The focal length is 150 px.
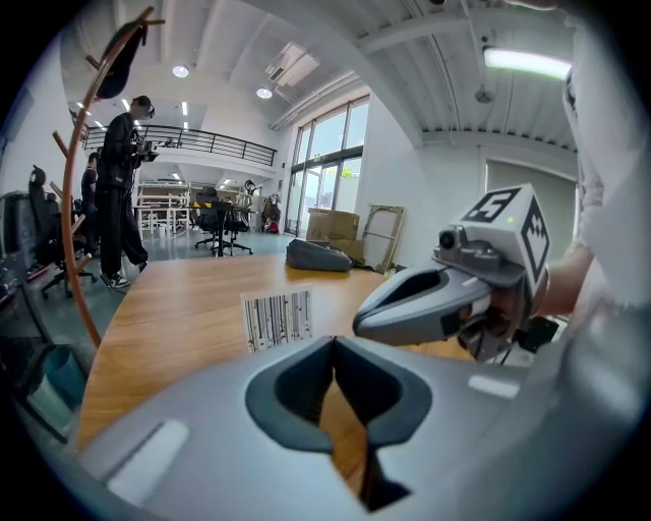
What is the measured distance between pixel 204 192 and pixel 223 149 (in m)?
3.339

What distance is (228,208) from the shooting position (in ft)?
4.747

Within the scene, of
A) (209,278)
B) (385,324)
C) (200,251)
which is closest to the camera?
(385,324)

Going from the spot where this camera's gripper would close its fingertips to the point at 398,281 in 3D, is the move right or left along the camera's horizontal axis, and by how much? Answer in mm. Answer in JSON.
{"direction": "right", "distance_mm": 60}

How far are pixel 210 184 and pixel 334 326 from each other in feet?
22.469

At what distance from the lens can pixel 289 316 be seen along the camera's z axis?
184 mm

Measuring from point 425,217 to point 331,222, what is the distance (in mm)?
1592

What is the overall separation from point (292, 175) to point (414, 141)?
13.843 ft

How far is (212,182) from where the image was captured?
14.950 ft

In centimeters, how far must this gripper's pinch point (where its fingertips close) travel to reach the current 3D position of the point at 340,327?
25.7

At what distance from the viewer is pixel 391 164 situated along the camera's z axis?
8.332 ft

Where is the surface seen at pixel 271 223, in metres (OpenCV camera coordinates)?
(-1.909, -1.265, 4.874)

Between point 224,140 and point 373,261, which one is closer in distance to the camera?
point 373,261

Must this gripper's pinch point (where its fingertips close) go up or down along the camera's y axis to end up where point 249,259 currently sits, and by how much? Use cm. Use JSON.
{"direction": "up", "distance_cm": 5.9}

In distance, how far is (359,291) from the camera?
56.3 cm

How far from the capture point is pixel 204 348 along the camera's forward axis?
0.201 metres

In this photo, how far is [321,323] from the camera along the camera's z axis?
1.145 feet

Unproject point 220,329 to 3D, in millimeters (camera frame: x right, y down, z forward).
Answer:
(-214, 135, 254)

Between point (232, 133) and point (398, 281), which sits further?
point (232, 133)

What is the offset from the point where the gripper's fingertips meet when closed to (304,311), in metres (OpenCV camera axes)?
(-0.039, 0.014, 0.086)

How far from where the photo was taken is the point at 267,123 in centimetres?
443.5

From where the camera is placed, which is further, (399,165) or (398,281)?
(399,165)

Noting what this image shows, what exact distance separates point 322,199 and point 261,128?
3.895 metres

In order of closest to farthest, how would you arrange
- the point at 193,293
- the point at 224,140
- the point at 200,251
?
the point at 193,293
the point at 200,251
the point at 224,140

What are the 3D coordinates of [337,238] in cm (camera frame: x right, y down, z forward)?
(15.5, -39.8, 267.5)

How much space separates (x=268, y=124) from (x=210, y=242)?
5072mm

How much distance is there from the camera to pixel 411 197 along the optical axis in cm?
236.7
